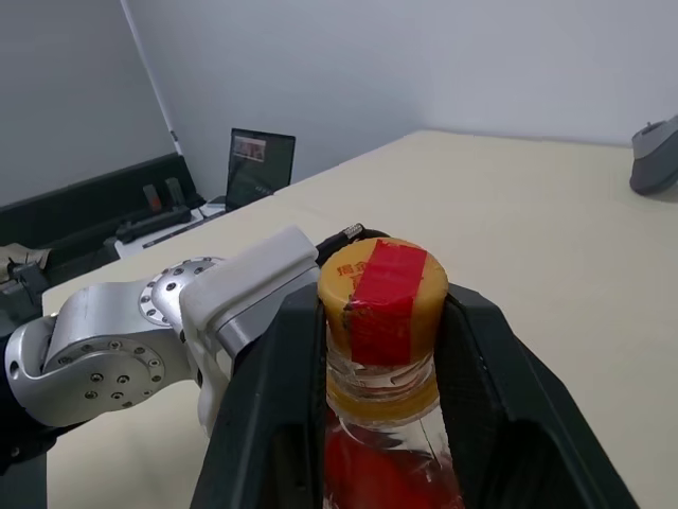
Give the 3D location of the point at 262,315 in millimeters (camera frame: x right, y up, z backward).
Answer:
(-22, -19, -127)

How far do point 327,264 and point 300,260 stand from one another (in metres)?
0.04

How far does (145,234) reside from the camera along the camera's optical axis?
1.10 metres

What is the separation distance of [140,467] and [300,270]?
0.26 metres

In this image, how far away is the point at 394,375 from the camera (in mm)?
90

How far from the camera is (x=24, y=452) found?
221 mm

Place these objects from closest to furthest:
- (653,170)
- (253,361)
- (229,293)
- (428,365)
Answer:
(253,361), (428,365), (229,293), (653,170)

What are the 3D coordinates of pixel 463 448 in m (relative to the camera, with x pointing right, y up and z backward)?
(0.022, -0.034, -0.073)

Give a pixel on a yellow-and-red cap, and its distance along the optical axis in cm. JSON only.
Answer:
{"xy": [379, 284], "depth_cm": 8.5}

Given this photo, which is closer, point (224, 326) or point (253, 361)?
point (253, 361)

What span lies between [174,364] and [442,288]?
178mm

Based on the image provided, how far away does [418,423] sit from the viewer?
10.4 cm

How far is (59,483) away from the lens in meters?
0.30

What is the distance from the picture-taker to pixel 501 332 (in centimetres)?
7.1

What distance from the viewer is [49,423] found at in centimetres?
21.1

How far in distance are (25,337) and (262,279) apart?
0.17 m

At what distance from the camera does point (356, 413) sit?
99 millimetres

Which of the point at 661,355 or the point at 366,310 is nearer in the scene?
the point at 366,310
